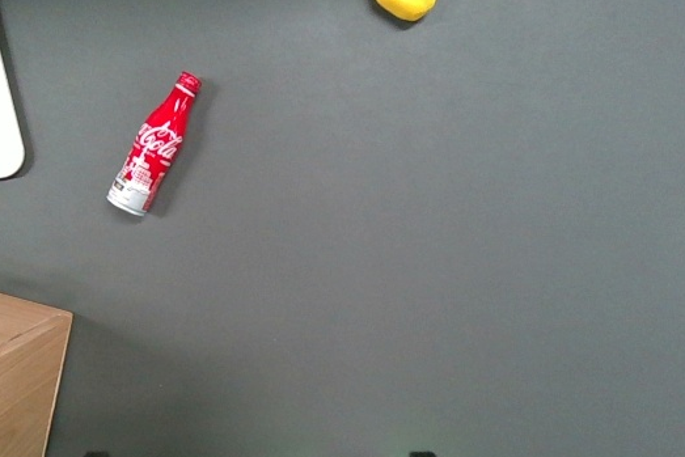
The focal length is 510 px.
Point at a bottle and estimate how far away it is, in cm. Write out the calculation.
Pixel: (132, 190)
Edge pixels: (124, 209), (191, 75)
Size in the image = sqrt((191 - 124)**2 + (209 - 75)**2) = 150 px
Actual size ~ 18.5 cm
Distance = focal length * actual size / size in the image = 510 * 18.5 / 150 = 62.9 cm
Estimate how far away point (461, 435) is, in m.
0.753
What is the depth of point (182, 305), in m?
0.713
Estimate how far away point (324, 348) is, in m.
0.726
